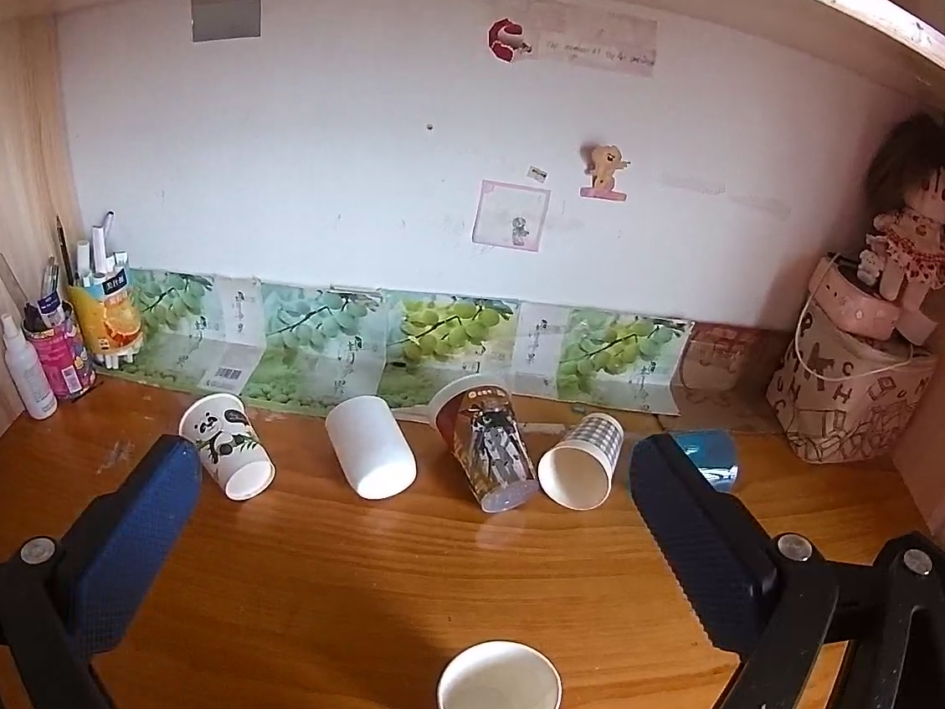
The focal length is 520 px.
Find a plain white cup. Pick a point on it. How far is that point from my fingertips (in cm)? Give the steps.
Where the fingertips would meet: at (409, 425), depth ≈ 13.1 cm
Plain white cup: at (369, 458), depth ≈ 43.5 cm
Ahead = object depth − fingertip depth = 43.5 − 13.1 = 30.4 cm
Right of the fingertips ≈ -3.6 cm
Down from the fingertips ≈ 11.2 cm
Straight-line distance = √(ahead² + right² + down²) = √(30.4² + (-3.6)² + 11.2²) = 32.6 cm
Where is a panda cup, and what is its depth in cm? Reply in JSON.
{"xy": [227, 445], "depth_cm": 42.6}
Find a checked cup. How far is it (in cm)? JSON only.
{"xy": [582, 460], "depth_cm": 43.9}
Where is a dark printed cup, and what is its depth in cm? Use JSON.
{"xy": [490, 460], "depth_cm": 42.7}
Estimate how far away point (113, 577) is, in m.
0.07
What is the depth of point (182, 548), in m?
0.38
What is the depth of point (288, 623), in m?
0.33
